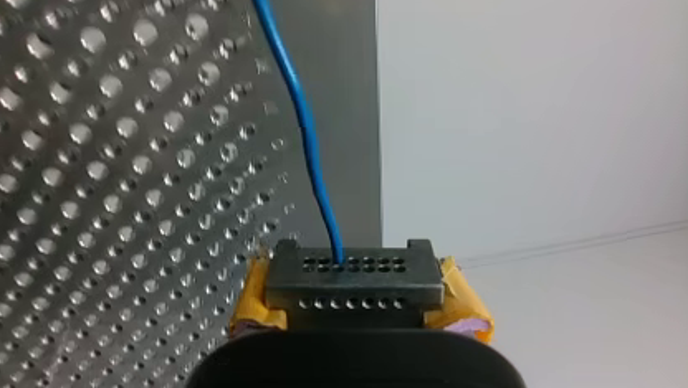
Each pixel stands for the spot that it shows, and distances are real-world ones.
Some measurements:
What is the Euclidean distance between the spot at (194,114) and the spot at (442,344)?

173 mm.

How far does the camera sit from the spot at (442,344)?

80 mm.

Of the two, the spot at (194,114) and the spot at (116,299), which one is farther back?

The spot at (116,299).

